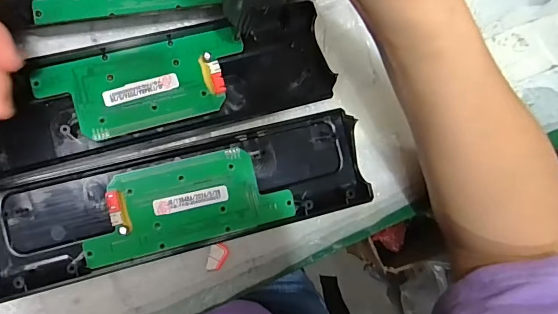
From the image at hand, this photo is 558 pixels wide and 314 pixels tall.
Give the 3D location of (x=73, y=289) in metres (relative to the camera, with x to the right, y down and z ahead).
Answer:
(-0.134, 0.087, 0.252)

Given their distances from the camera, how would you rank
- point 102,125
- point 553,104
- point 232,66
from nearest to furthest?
1. point 102,125
2. point 232,66
3. point 553,104

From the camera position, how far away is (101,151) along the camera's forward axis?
0.254m

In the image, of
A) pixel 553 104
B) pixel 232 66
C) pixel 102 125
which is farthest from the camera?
pixel 553 104

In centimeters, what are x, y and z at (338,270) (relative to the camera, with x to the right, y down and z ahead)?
(16.7, 32.6, 119.4)

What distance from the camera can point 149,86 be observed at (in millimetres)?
259

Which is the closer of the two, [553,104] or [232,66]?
[232,66]

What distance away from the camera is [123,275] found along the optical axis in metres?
0.259

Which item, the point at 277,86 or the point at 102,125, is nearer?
the point at 102,125

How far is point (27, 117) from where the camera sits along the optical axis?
245mm

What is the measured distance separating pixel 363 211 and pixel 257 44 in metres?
0.145

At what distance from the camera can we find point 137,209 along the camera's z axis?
253mm

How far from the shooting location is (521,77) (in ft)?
1.138

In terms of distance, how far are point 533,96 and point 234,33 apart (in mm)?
250

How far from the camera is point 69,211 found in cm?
24.9

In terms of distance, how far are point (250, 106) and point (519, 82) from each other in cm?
22.2

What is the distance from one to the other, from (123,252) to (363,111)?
0.197 m

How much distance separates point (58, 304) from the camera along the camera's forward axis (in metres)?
0.250

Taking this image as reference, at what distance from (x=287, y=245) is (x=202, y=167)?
8.4 cm

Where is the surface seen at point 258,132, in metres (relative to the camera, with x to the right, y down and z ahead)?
(-0.015, -0.017, 0.285)

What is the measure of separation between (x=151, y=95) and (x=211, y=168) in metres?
0.061

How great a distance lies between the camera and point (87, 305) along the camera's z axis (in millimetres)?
255
